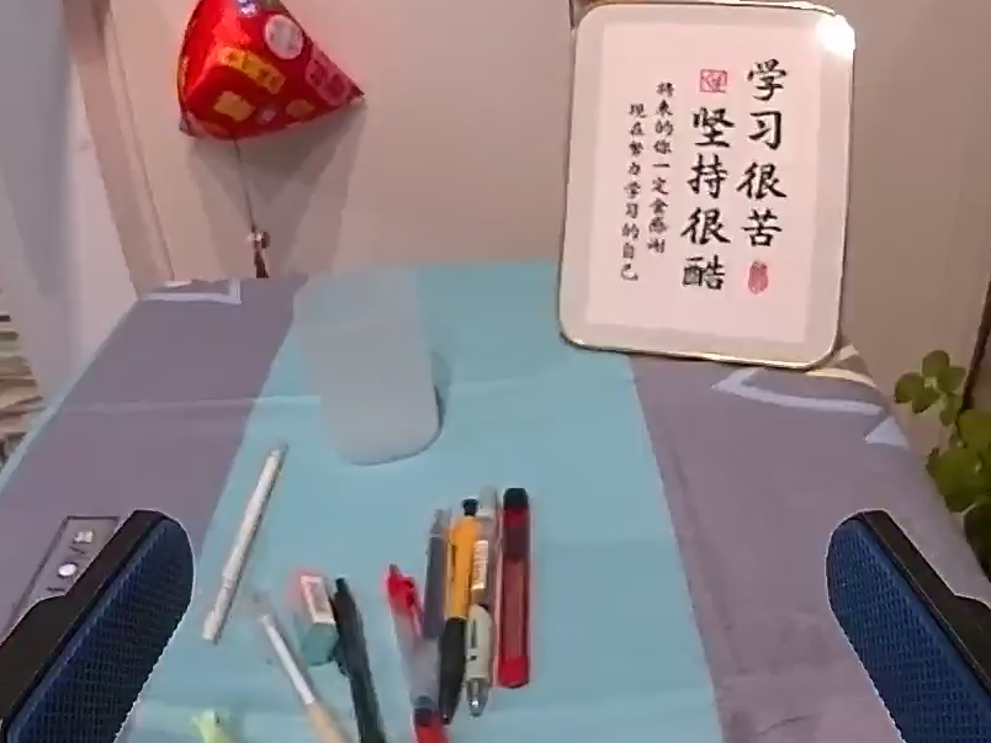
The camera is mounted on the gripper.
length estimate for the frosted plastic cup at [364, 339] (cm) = 11.3
